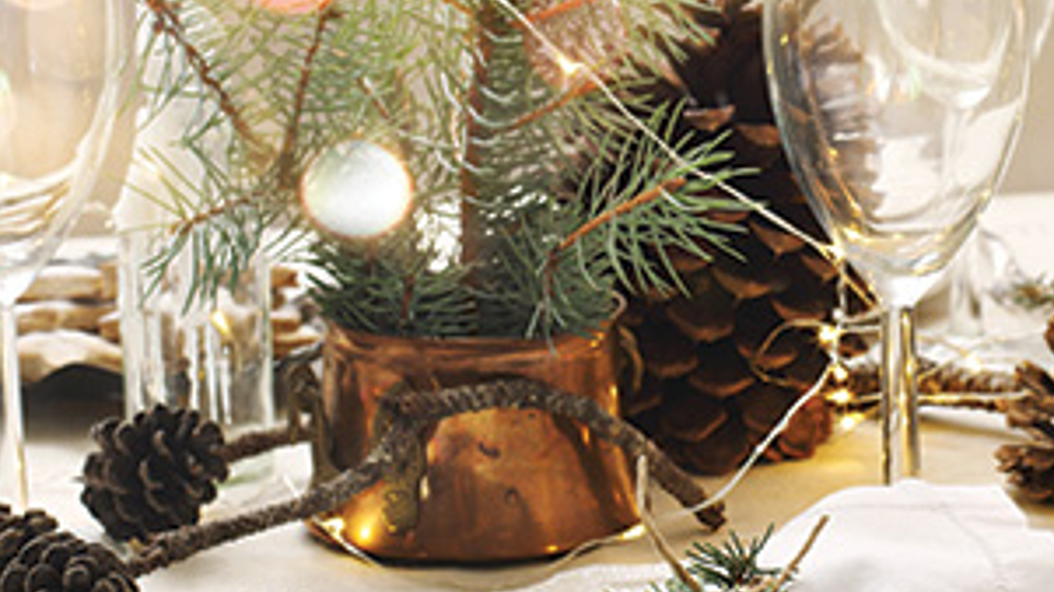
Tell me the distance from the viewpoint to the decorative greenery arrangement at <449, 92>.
Around 1.30 meters
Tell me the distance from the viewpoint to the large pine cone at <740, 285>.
Around 1.36 meters
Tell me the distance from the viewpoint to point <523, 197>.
Around 1.31 meters
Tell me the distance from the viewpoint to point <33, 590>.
Around 1.17 meters
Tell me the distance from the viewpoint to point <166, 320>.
Around 1.38 meters
